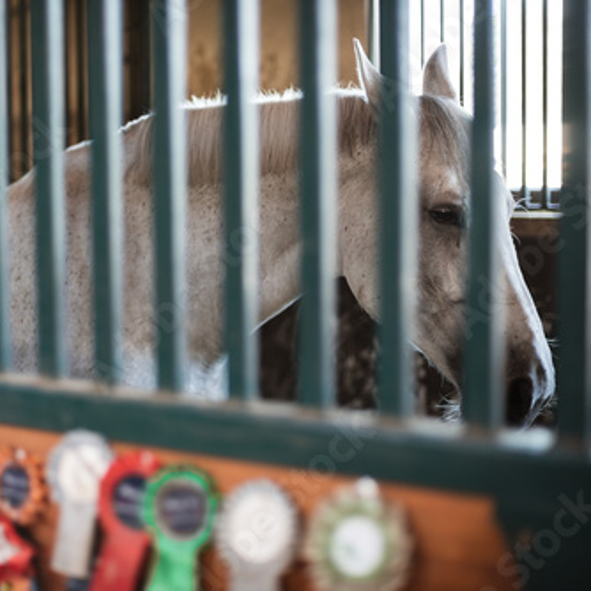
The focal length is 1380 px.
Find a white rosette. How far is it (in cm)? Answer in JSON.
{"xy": [76, 498], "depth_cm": 207.0}
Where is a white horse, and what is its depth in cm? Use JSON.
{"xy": [211, 241], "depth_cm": 285.0}
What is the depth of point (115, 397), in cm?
204.5
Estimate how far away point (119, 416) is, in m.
2.040
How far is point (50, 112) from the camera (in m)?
2.163
